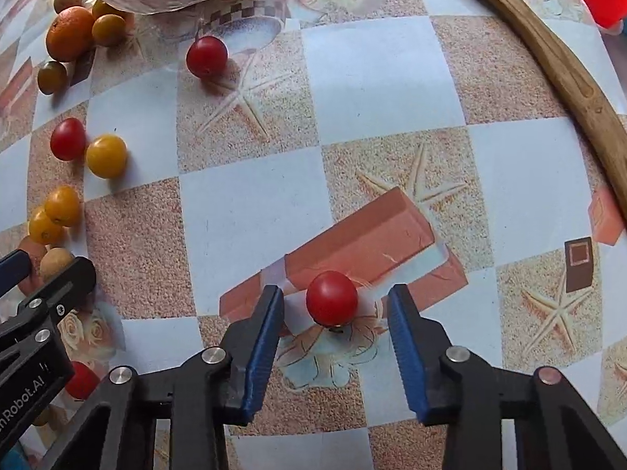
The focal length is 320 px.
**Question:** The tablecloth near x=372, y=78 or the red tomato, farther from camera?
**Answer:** tablecloth

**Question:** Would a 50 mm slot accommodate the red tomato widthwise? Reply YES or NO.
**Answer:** YES

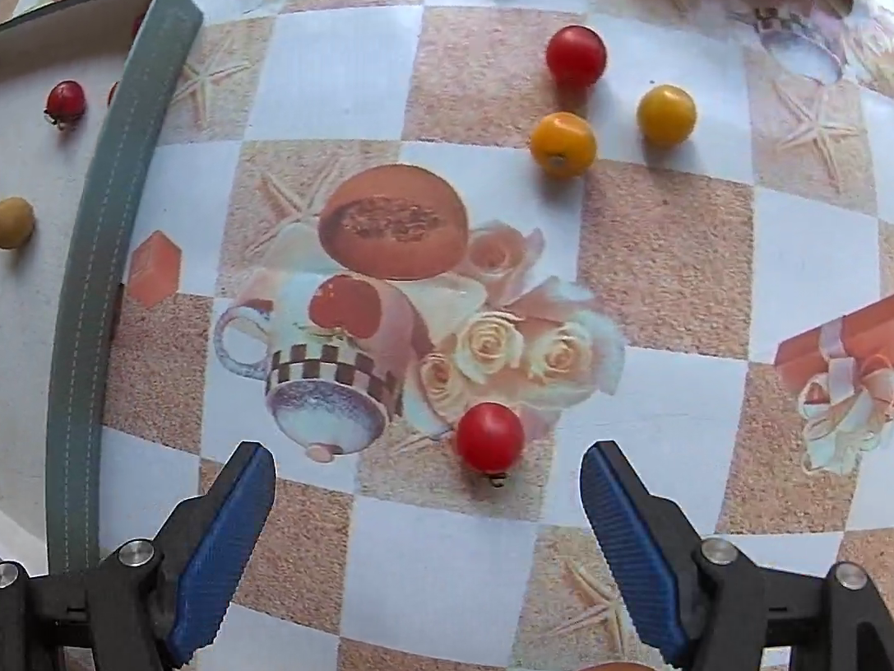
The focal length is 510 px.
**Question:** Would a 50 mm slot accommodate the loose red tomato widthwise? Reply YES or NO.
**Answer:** YES

